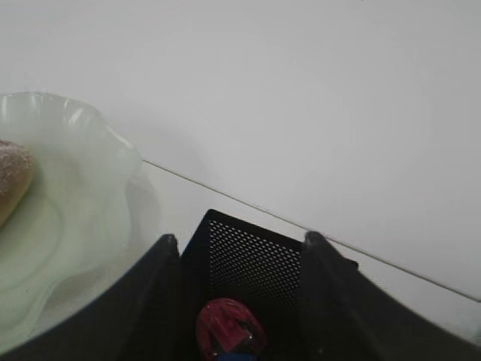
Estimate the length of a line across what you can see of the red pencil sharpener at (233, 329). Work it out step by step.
Physical size ≈ 4.1 cm
Endpoints: (195, 329), (263, 329)
Size in pixels = 263 − 195 = 68 px
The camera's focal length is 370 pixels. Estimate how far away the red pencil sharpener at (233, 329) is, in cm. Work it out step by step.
Depth = focal length × physical size / size in pixels = 370 × 4.1 / 68 = 22.3 cm
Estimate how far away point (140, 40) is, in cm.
48.0
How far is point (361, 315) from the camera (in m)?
0.07
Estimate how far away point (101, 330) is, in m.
0.07
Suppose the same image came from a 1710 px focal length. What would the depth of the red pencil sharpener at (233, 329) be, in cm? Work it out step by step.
Depth = focal length × physical size / size in pixels = 1710 × 4.1 / 68 = 103.1 cm
